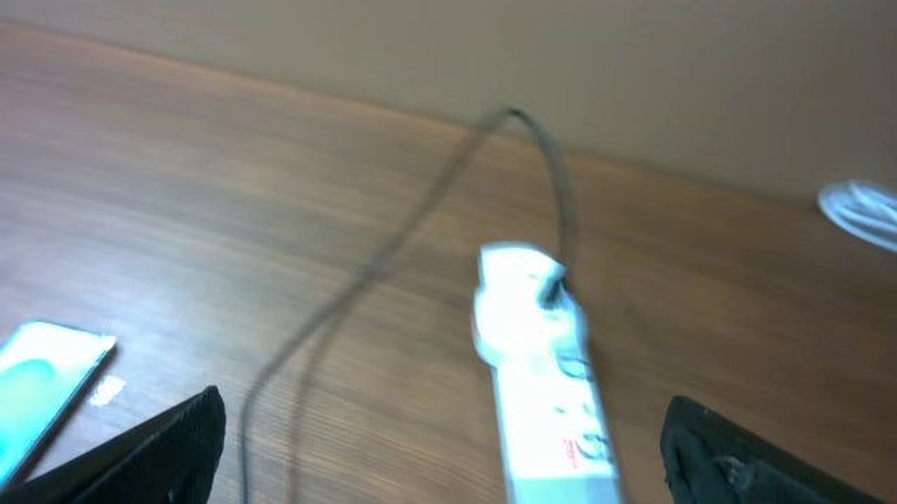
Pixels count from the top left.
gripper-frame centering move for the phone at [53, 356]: Left by 27.3 centimeters / down by 12.6 centimeters.
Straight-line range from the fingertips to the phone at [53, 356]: 35.1 centimeters.
